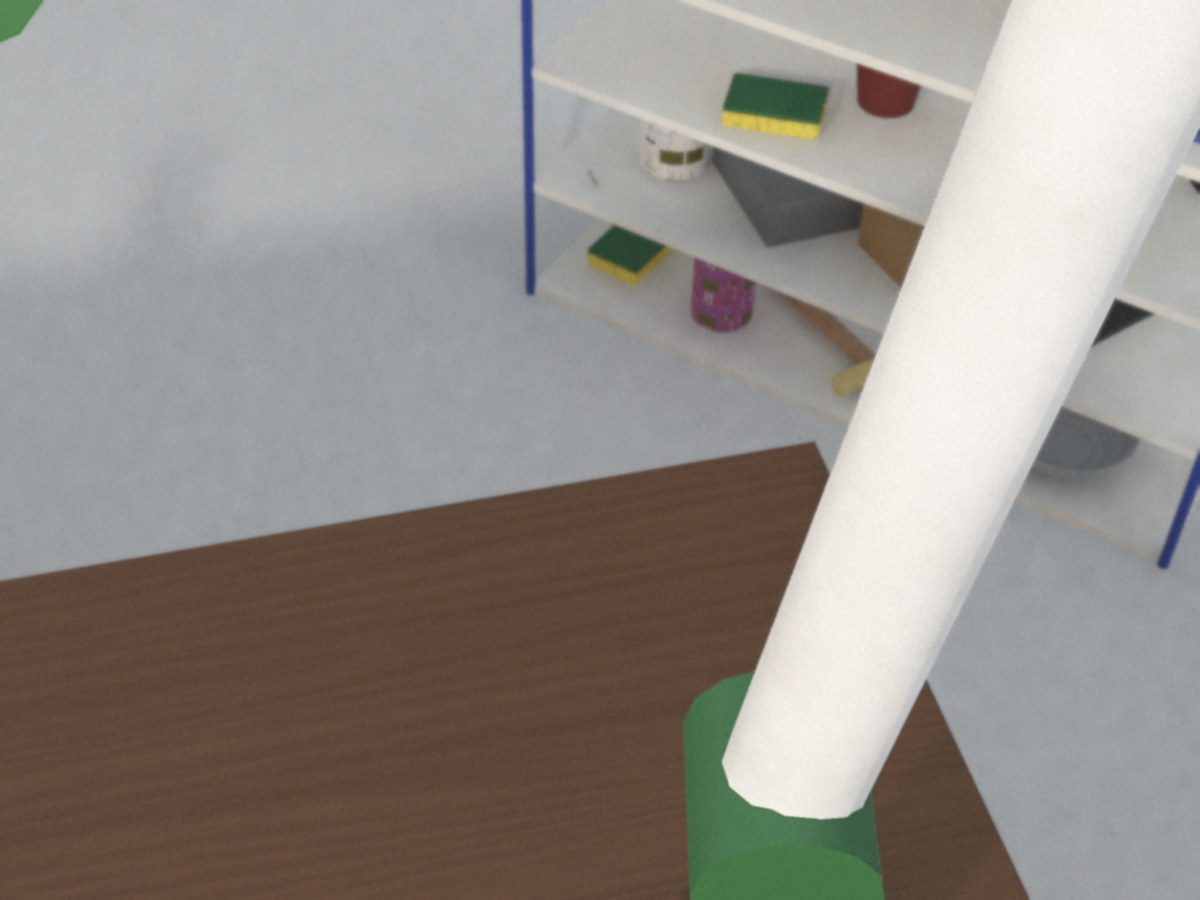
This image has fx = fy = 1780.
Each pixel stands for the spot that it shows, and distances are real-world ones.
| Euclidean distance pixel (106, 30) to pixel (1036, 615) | 1.57 m |
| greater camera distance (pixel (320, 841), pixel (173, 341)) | pixel (173, 341) |
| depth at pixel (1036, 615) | 1.82 m |
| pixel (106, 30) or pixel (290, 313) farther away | pixel (106, 30) |
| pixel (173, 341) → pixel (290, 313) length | 0.14 m |
